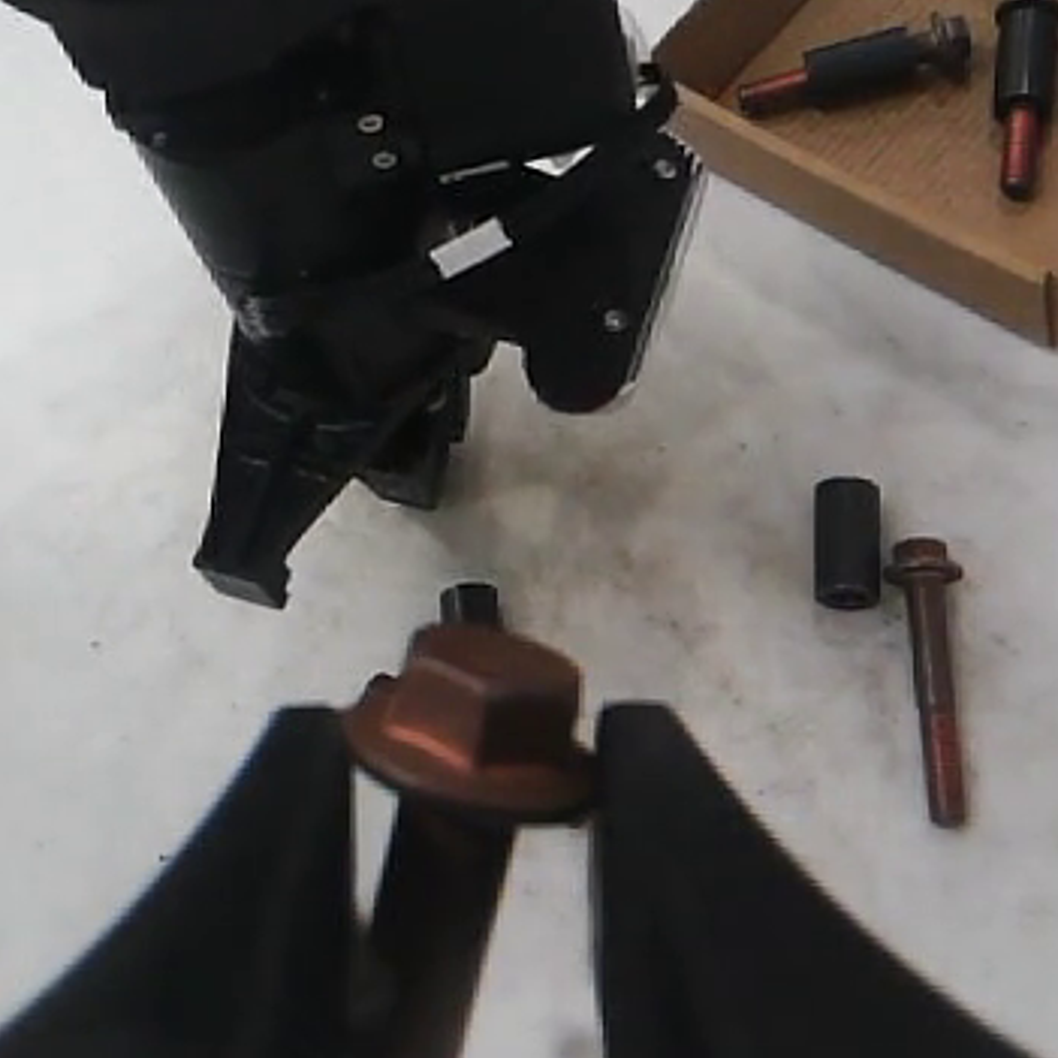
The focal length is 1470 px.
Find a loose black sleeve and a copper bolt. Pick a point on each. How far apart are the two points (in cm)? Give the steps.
Loose black sleeve: at (839, 541), depth ≈ 41.1 cm
Copper bolt: at (932, 682), depth ≈ 39.1 cm
Offset in the image plane ≈ 4.0 cm
Depth offset = 41.1 - 39.1 = 2.0 cm
Straight-line distance = √(offset in the image plane² + depth offset²) = √(4.0² + 2.0²) = 4.5 cm
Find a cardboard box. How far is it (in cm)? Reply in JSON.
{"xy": [881, 245], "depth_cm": 45.0}
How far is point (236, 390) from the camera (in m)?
0.374
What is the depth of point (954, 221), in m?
0.461
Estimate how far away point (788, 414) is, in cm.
45.0
